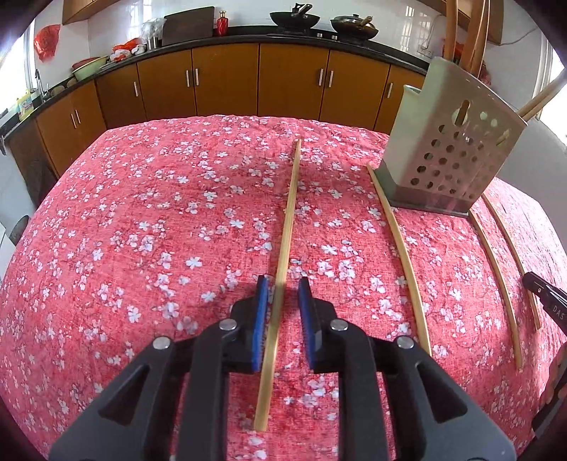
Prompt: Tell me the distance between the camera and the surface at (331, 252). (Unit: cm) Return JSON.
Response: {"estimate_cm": 15}

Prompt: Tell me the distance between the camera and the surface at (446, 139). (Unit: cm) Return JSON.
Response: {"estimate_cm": 13}

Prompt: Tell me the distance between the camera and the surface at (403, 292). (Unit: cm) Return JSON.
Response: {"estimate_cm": 13}

